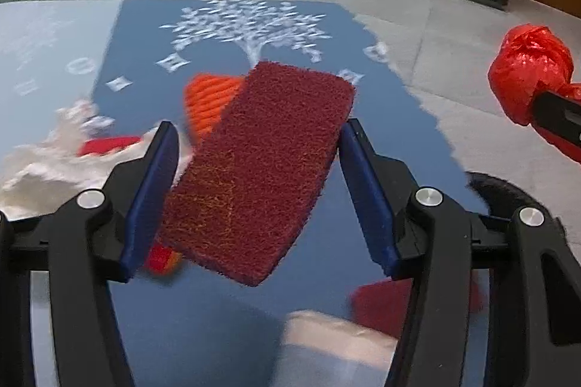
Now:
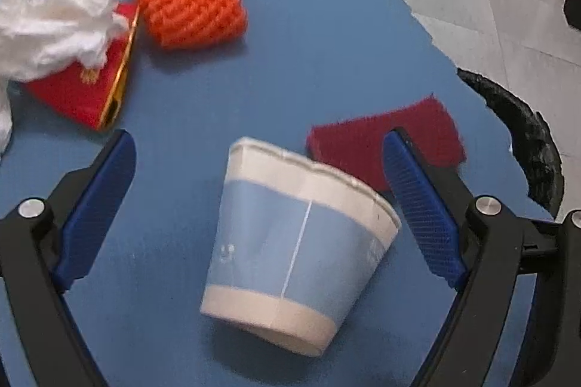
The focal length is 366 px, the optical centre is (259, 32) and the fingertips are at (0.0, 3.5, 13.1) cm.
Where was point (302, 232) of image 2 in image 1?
[343, 386]
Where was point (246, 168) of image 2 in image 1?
[303, 337]
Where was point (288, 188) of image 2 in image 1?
[336, 350]
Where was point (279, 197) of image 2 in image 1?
[327, 358]
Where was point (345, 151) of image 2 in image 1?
[384, 311]
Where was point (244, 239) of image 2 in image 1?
out of view
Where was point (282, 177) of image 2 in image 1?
[330, 342]
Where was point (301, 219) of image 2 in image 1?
[344, 376]
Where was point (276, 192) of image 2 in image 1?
[325, 354]
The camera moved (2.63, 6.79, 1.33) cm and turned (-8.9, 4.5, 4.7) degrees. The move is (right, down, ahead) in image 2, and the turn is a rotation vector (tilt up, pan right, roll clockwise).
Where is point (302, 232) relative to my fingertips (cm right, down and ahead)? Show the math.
Same point in image 1: (343, 386)
Lens distortion: too large to triangulate
Estimated depth ≈ 11.8 cm
Right of the camera ≈ 1.6 cm
Down from the camera ≈ 7.3 cm
From the fingertips = (right, down, depth) - fingertips = (1.6, 7.3, 11.8) - (0.0, 3.5, 13.1) = (1.6, 3.8, -1.3) cm
If I closed now, would that point be between the fingertips? no
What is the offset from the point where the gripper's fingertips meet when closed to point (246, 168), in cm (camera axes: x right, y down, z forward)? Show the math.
Same point in image 1: (303, 337)
Lens distortion: too large to triangulate
Estimated depth ≈ 13.7 cm
Right of the camera ≈ -0.5 cm
Down from the camera ≈ 5.3 cm
From the fingertips = (right, down, depth) - fingertips = (-0.5, 5.3, 13.7) - (0.0, 3.5, 13.1) = (-0.5, 1.8, 0.6) cm
If I closed now, would that point be between the fingertips? no
